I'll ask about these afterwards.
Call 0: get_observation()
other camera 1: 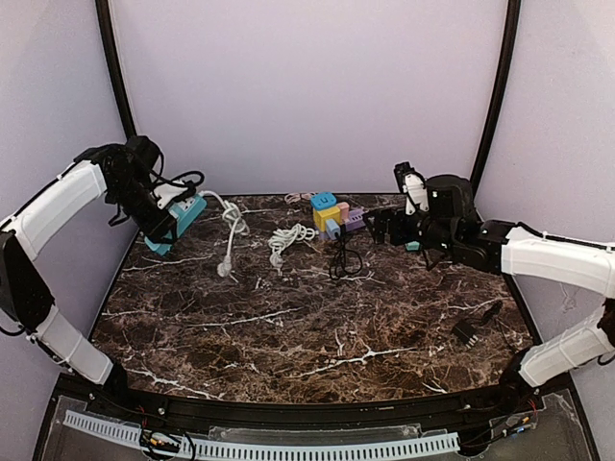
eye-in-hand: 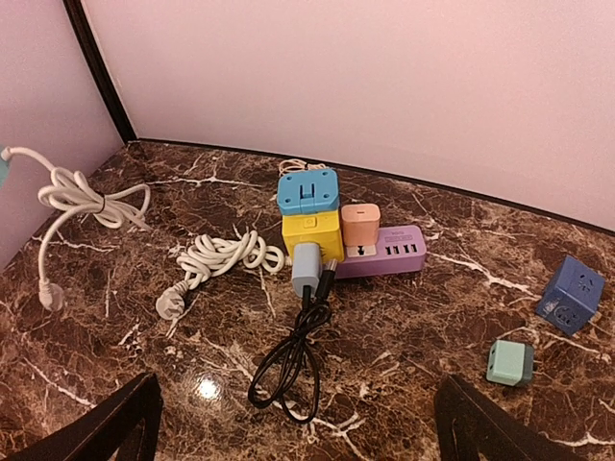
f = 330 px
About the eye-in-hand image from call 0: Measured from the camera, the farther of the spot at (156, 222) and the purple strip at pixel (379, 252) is the spot at (156, 222).
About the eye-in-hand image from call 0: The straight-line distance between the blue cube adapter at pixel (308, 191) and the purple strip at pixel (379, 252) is 0.112 m.
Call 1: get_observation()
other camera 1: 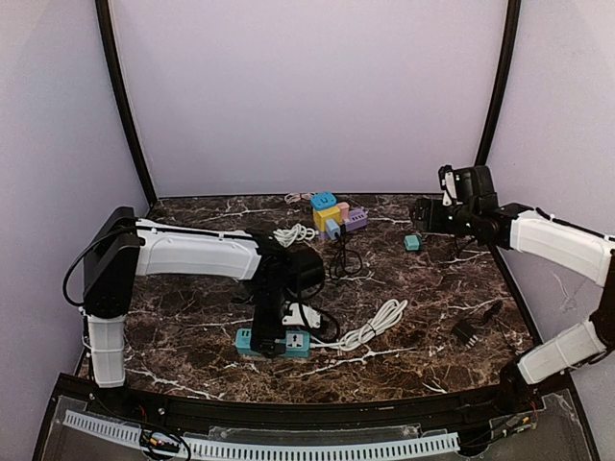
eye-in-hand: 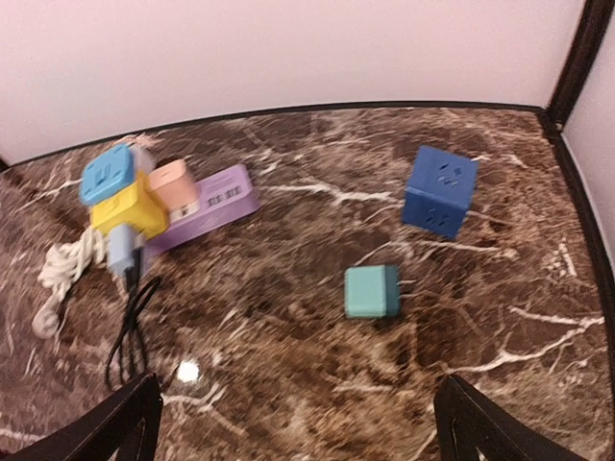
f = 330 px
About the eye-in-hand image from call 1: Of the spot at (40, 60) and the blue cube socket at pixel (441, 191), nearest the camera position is the blue cube socket at pixel (441, 191).
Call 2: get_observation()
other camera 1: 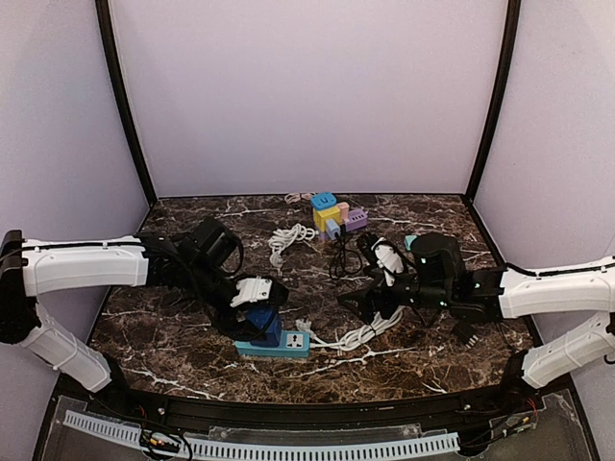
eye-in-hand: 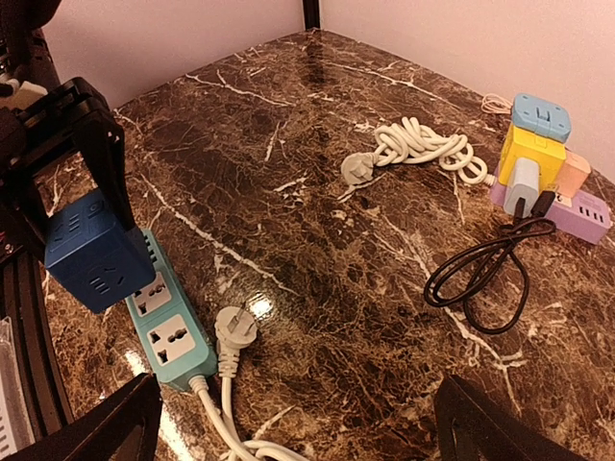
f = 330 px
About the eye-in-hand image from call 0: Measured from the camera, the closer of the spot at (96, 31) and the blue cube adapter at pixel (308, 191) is the blue cube adapter at pixel (308, 191).
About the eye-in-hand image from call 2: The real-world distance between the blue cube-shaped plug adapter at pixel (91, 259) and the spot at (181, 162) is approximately 0.260 m.
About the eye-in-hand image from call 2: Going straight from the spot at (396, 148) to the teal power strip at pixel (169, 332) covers 0.297 m.
